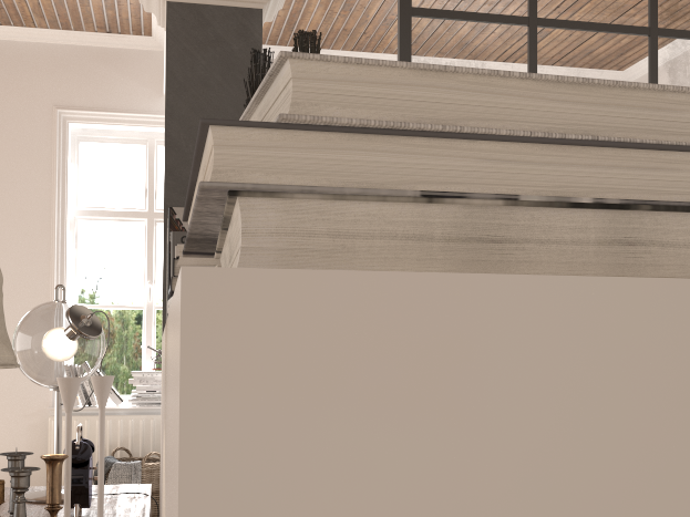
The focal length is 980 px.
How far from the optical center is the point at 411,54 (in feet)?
8.48

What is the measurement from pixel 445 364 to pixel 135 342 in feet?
21.4

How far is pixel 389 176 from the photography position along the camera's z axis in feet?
1.11

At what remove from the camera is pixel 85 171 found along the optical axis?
264 inches

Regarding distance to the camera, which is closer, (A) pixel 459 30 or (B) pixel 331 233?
(B) pixel 331 233

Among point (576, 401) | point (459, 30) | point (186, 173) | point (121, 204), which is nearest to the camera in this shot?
point (576, 401)

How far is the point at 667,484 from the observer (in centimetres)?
33

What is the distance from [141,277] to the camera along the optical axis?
6707 millimetres

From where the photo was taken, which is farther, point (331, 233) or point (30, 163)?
point (30, 163)

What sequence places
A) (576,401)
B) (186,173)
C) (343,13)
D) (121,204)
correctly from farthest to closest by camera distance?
(121,204) > (343,13) > (186,173) > (576,401)

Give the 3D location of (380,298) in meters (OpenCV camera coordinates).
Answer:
(0.01, 0.01, 0.31)

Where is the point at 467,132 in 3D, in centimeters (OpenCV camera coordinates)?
(4, -4, 34)

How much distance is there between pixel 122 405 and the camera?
6510 millimetres

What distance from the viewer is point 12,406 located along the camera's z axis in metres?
6.28

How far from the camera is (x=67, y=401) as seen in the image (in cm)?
155

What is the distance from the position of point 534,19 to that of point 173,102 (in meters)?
1.00

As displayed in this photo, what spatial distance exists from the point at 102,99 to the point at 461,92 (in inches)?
256

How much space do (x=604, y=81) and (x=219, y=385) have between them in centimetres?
18

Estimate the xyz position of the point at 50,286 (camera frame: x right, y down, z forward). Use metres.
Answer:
(-1.89, 0.18, 6.39)

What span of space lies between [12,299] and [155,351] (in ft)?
3.12

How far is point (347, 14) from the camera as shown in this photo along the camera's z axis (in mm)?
6100

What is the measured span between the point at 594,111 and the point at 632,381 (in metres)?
0.10
